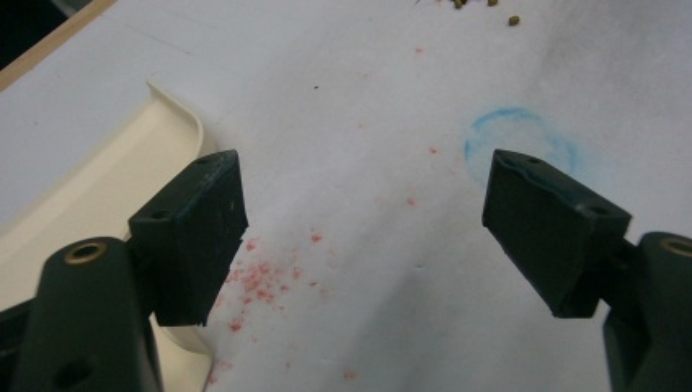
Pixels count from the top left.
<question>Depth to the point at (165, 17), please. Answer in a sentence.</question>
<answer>That's 0.305 m.</answer>
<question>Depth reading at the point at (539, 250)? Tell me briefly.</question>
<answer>Estimated at 0.085 m.</answer>
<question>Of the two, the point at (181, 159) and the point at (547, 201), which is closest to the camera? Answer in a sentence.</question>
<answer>That would be the point at (547, 201).</answer>
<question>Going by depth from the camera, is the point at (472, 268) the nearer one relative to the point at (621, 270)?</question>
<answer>No.</answer>
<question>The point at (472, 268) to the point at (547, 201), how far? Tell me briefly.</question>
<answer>Looks like 0.065 m.</answer>
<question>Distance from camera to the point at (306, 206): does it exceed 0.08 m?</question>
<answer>Yes.</answer>
